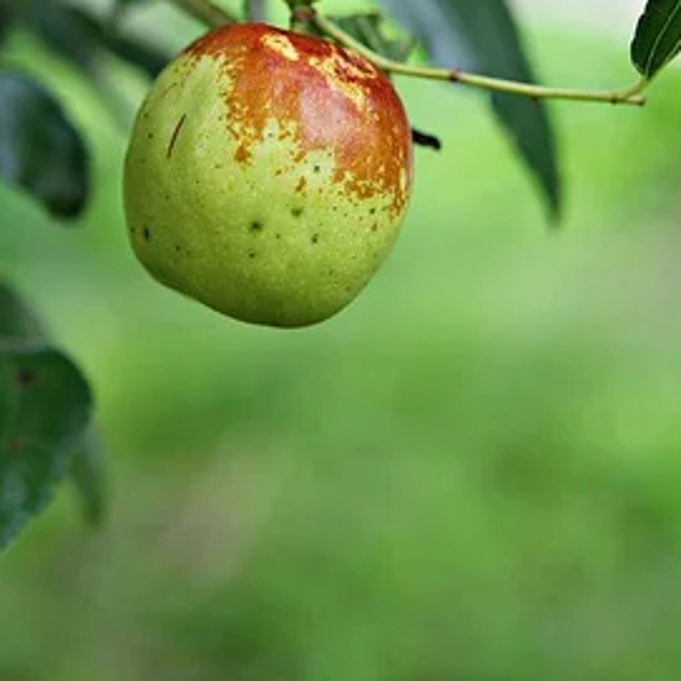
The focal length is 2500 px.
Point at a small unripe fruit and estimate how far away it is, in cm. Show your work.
Position in the image: (267, 174)
Edge pixels: (239, 317), (295, 33)
Span in the image = sqrt((295 - 239)^2 + (317 - 33)^2) = 289 px
Physical span: about 3.0 cm
Depth = focal length * physical span / span in the image = 2500 * 3.0 / 289 = 26.0 cm
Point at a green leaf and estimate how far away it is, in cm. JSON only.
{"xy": [466, 16], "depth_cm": 34.5}
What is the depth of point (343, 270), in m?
0.260
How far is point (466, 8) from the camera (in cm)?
34.6
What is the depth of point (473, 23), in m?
0.345
